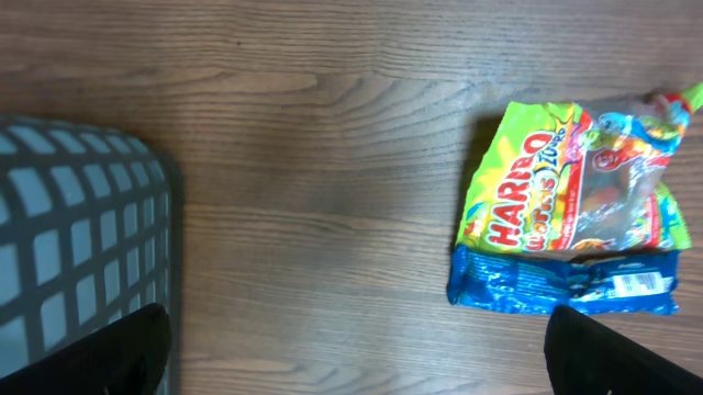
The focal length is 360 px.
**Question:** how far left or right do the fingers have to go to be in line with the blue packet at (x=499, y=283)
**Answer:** Right 12.3 cm

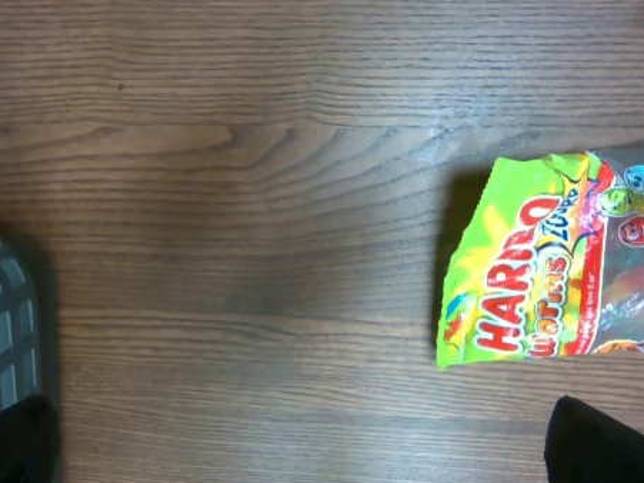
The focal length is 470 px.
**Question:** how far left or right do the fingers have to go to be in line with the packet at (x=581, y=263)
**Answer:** Right 16.5 cm

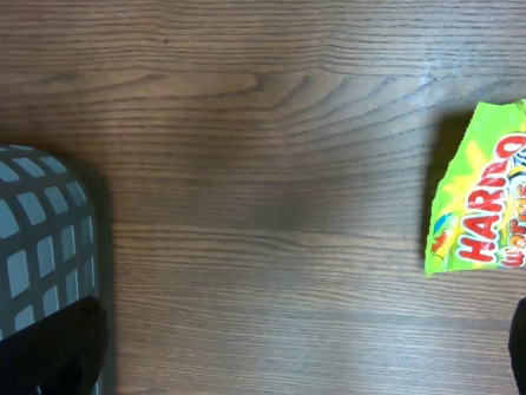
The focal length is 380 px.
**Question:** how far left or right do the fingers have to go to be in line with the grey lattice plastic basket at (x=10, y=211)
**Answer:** Left 15.3 cm

